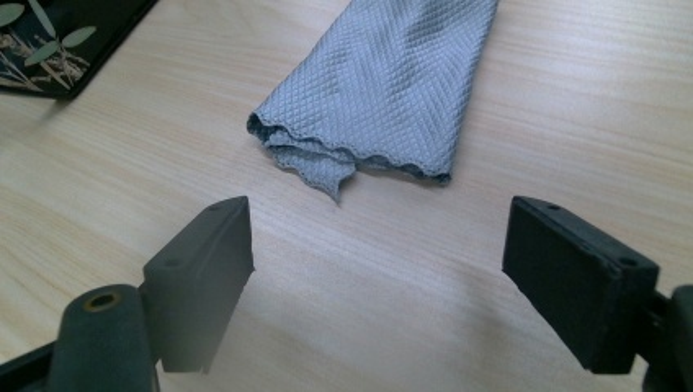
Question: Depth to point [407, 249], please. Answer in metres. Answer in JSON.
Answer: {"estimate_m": 0.126}

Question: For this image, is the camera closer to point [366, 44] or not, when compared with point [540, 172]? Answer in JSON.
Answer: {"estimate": false}

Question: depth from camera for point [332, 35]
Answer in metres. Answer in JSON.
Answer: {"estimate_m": 0.185}

